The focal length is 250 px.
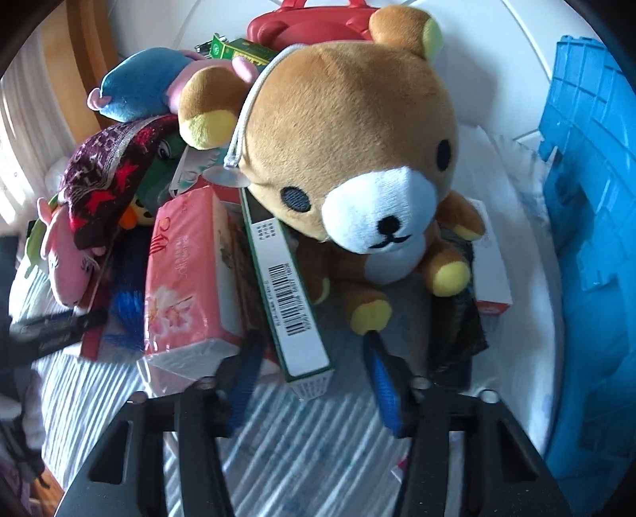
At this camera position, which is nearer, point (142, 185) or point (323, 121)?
point (323, 121)

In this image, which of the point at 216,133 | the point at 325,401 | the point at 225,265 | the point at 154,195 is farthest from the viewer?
the point at 154,195

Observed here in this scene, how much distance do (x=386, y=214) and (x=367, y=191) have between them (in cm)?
1.1

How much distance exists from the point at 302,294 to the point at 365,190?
0.175ft

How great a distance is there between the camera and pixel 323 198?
3.62 inches

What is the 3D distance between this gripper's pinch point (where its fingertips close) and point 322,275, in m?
0.038

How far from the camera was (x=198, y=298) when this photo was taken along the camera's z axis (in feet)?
0.338

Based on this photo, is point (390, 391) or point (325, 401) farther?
point (325, 401)

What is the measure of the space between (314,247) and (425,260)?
7.1 cm

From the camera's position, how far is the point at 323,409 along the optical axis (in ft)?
0.491

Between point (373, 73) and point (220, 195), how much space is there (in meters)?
0.156

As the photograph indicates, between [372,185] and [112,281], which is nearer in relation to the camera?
[372,185]

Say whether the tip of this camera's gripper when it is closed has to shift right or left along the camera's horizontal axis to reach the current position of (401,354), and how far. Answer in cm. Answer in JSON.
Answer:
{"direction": "right", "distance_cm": 6.3}

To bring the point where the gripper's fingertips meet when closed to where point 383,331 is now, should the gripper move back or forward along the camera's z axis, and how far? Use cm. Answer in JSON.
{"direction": "forward", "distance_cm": 4.6}

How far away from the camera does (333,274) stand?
155 millimetres

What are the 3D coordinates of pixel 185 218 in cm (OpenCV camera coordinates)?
(-7.7, -3.2, 13.1)

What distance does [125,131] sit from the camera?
0.153m

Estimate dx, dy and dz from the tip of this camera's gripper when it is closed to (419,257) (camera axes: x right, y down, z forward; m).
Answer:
(0.064, -0.045, 0.012)

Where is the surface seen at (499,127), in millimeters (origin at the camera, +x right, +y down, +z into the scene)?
(456, -355, 391)

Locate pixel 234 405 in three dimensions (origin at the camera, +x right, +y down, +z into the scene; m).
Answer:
(-0.026, 0.044, 0.069)

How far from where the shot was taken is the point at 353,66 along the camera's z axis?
63 mm

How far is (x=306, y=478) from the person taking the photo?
0.399 ft

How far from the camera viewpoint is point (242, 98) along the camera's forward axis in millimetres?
88

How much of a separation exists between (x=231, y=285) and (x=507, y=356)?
21.8 centimetres

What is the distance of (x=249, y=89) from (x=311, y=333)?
0.115 metres

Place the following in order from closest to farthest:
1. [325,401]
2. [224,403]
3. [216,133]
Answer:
[224,403] < [216,133] < [325,401]

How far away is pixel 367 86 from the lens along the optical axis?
6.5 centimetres
